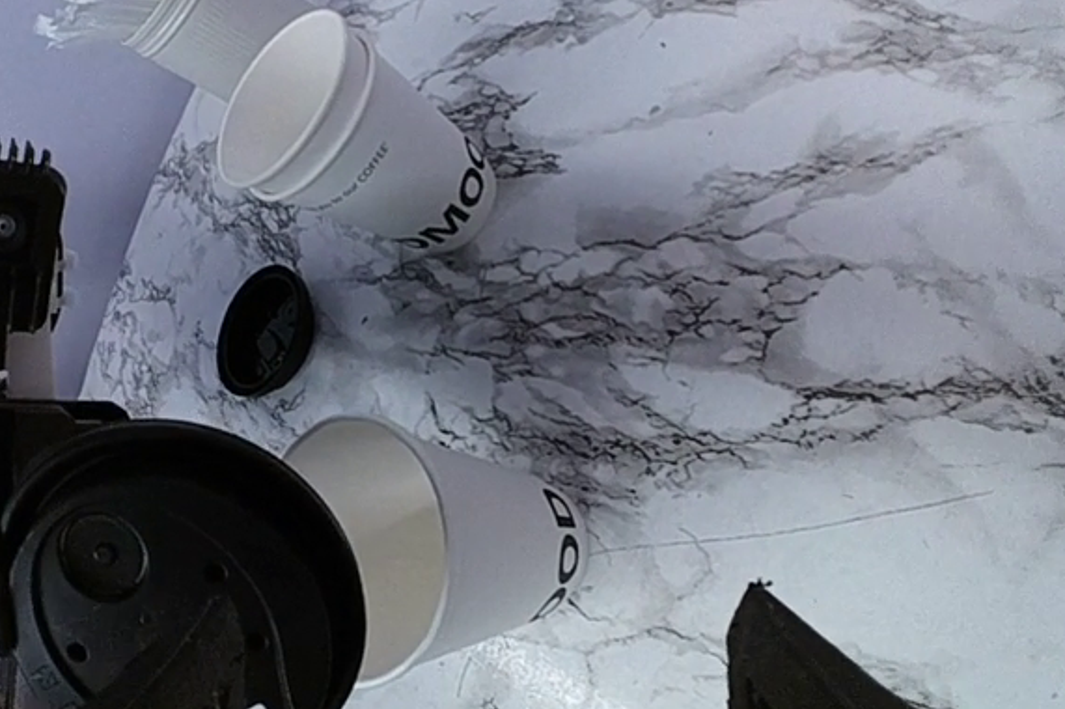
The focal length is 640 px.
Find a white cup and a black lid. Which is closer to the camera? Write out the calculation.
White cup: pixel (329, 131), depth ≈ 24.1 cm
Black lid: pixel (265, 336), depth ≈ 42.3 cm
Comparison: 24.1 < 42.3
Answer: white cup
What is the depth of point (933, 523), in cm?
17.7
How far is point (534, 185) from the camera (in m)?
0.326
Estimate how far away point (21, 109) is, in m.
0.574
